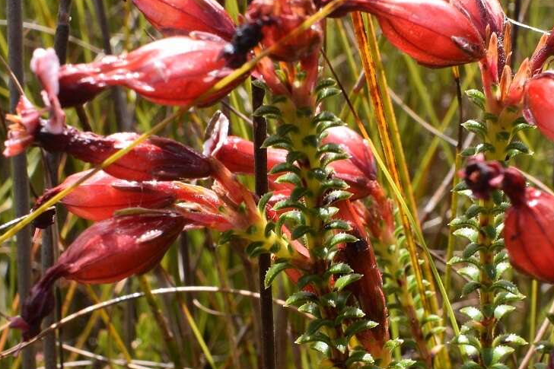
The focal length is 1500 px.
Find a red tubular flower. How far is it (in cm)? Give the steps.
Pixel: (103, 147)
Edge pixels: (7, 128), (210, 169)
Size in pixels = √((210 - 7)² + (169 - 128)²) = 207 px
Real size ≈ 2.9 cm
Distance = focal length × real size / size in pixels = 1500 × 2.9 / 207 = 21.0 cm
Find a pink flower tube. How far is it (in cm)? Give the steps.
Pixel: (148, 73)
Edge pixels: (41, 78), (241, 71)
Size in pixels = √((241 - 41)² + (78 - 71)²) = 200 px
Real size ≈ 2.6 cm
Distance = focal length × real size / size in pixels = 1500 × 2.6 / 200 = 19.5 cm
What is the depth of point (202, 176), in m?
0.21
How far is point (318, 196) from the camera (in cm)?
20.5
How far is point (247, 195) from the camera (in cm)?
21.3
